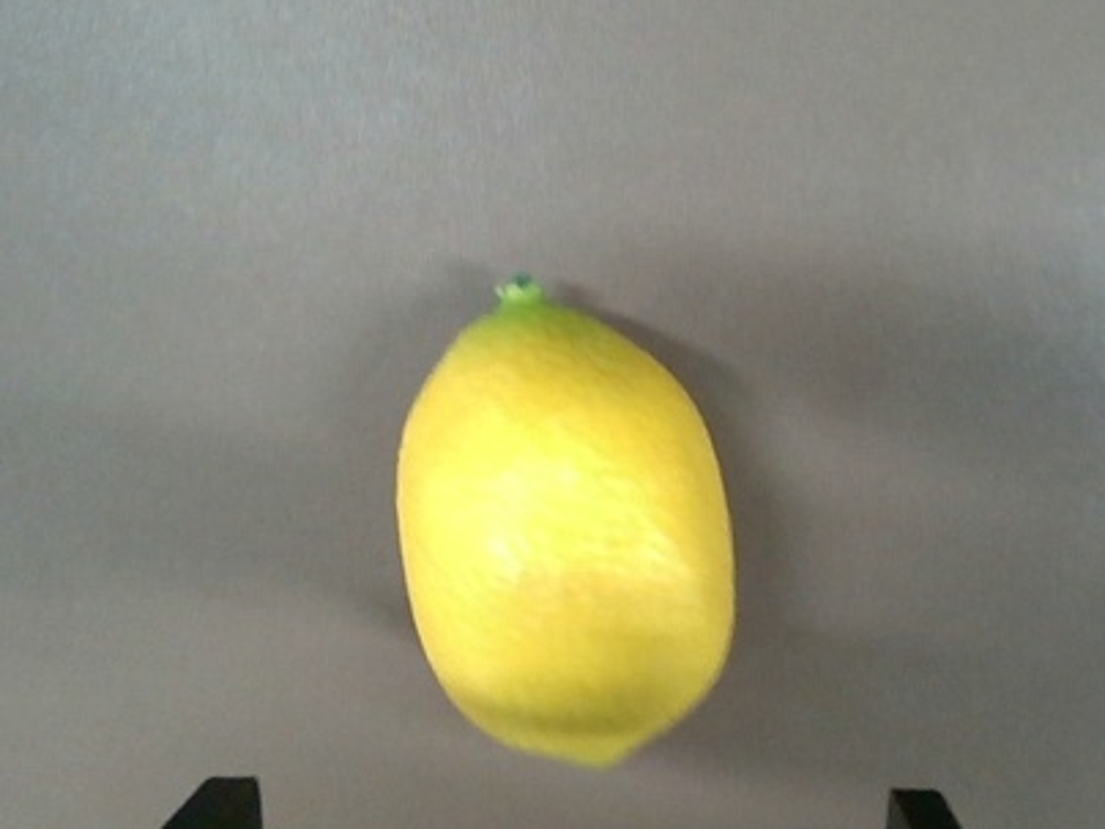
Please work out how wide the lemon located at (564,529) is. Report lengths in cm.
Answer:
5.9
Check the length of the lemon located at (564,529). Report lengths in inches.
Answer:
3.4
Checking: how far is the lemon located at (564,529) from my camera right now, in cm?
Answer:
17.6
